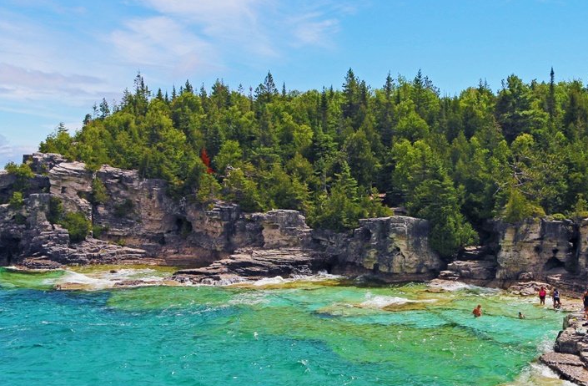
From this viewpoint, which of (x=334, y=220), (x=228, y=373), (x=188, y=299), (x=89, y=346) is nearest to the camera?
(x=228, y=373)

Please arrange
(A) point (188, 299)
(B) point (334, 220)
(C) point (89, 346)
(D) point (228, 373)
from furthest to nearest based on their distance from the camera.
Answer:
(B) point (334, 220), (A) point (188, 299), (C) point (89, 346), (D) point (228, 373)

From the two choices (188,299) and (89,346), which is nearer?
(89,346)

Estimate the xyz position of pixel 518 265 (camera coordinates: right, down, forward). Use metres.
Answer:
(21.96, 7.04, 57.00)

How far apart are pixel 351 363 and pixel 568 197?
3602cm

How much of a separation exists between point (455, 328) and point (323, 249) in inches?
1135

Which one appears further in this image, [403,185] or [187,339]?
[403,185]

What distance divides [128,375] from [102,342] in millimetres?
7849

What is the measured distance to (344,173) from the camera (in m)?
74.6

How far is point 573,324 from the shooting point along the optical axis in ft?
120

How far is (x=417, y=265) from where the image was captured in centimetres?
6238

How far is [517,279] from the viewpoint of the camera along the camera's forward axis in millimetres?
56823

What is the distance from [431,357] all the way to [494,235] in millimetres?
31960

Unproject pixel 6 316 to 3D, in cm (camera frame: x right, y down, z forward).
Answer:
(-2269, 1001, 5224)

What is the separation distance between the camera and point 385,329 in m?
43.0

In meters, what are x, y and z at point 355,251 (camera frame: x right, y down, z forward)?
(6.74, 6.38, 65.38)

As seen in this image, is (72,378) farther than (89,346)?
No

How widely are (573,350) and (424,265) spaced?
29.5m

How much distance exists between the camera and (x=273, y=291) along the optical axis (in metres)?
59.3

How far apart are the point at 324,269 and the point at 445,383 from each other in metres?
38.2

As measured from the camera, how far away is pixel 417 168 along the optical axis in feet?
218

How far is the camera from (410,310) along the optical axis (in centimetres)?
4879

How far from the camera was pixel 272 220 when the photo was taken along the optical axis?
70.0 meters
